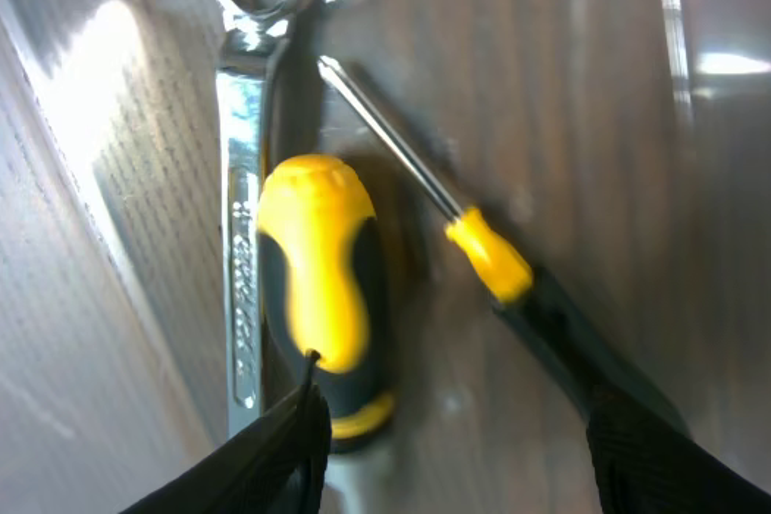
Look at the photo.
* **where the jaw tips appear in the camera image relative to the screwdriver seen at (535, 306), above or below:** below
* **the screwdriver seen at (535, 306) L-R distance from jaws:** 22 mm to the right
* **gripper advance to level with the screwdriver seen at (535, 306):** 45 mm
